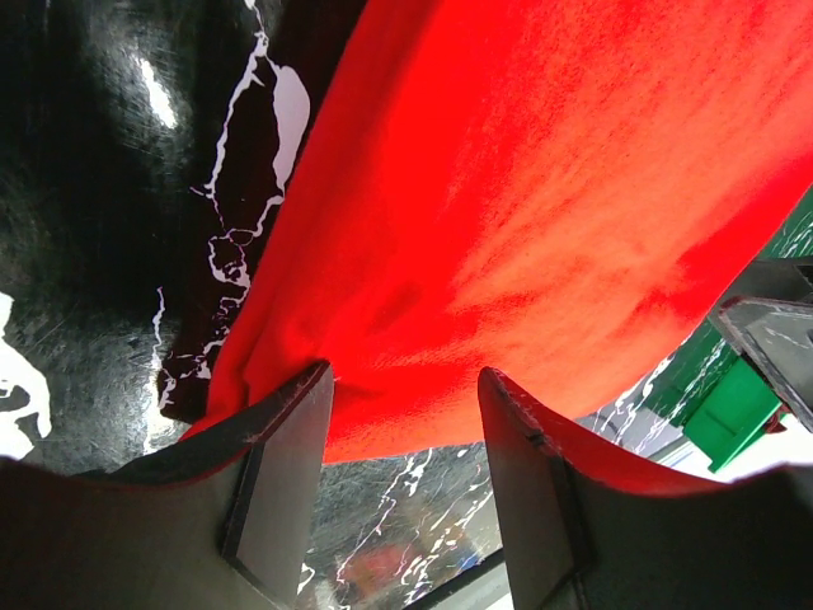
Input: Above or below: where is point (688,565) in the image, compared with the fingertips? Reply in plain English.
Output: In the image, point (688,565) is below the fingertips.
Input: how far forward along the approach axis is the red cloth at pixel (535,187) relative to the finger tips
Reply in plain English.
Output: Ignoring sideways offset, the red cloth at pixel (535,187) is ahead of the fingertips along the gripper's axis by 0.045m.
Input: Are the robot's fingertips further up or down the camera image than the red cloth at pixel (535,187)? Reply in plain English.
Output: The robot's fingertips are further down in the camera image.
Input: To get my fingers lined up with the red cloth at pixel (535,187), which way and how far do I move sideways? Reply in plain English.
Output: In the left-right direction, the red cloth at pixel (535,187) is displaced from the claw by 0.040m right.
